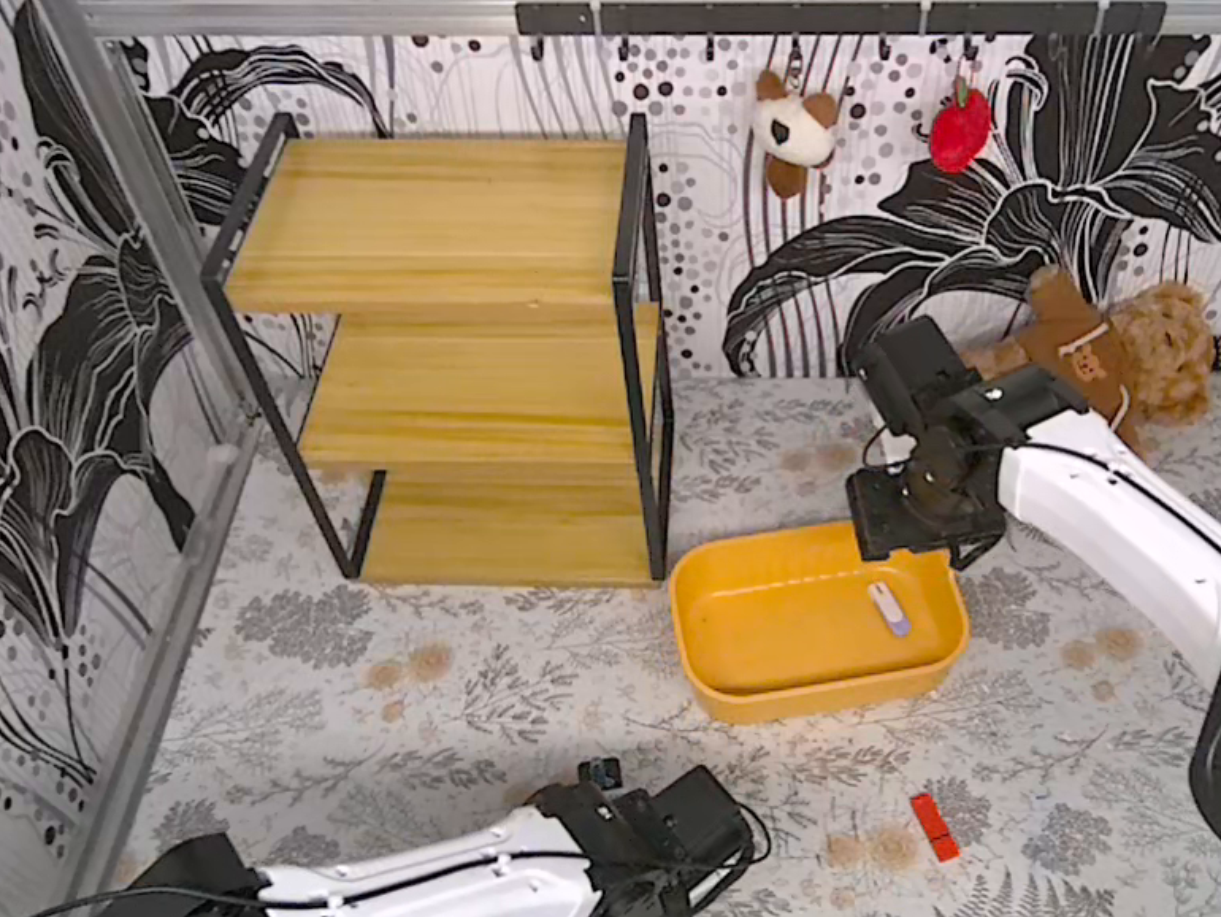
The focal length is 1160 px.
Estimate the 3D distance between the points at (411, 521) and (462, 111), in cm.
38.2
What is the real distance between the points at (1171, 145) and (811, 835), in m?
0.70
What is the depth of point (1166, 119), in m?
1.05
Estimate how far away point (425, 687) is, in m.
1.01
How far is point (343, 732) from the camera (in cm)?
99.6
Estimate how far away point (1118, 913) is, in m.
0.88
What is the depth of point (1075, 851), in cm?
91.2
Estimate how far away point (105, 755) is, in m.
1.02
